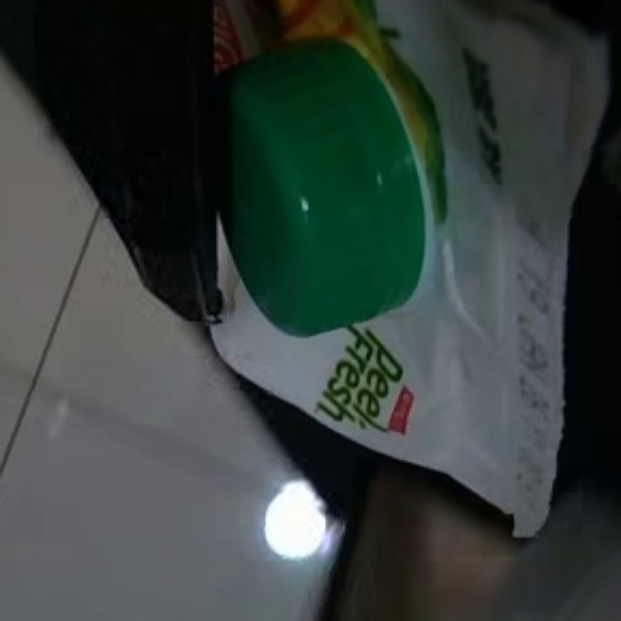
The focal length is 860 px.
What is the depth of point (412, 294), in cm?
8.6
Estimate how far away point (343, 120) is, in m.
0.07
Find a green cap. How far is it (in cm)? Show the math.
Location: (328, 206)
Opposite edges: (278, 51), (357, 320)
Apparent size = sqrt((357 - 278)**2 + (320 - 51)**2) = 280 px
Physical size ~ 2.5 cm
Distance from the camera = focal length * physical size / apparent size = 860 * 2.5 / 280 = 7.7 cm
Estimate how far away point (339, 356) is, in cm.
11.1
